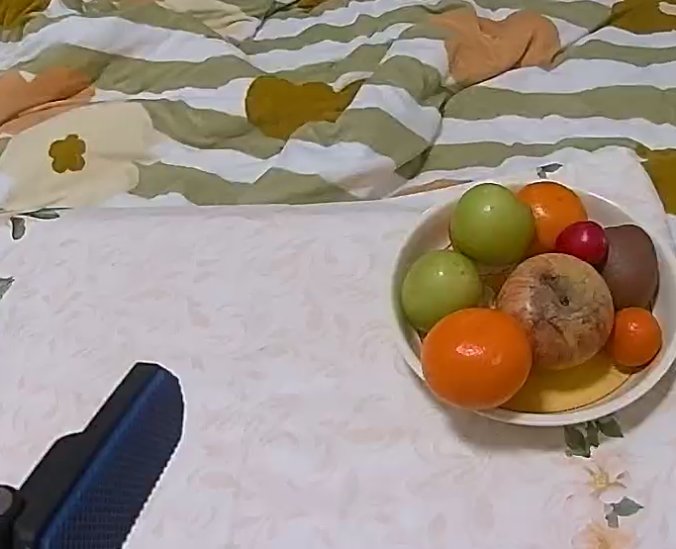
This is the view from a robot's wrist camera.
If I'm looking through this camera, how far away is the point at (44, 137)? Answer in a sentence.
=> It's roughly 35.2 inches from the lens.
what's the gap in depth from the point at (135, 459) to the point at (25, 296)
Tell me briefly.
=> 15.2 inches, approximately.
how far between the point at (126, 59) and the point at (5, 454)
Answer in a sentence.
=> It comes to 32.4 inches.
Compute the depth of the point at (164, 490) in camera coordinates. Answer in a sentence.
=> That's 14.2 inches.
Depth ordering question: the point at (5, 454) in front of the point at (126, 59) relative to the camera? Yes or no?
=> Yes
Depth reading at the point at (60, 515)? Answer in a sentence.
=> The point at (60, 515) sits about 2.9 inches away.
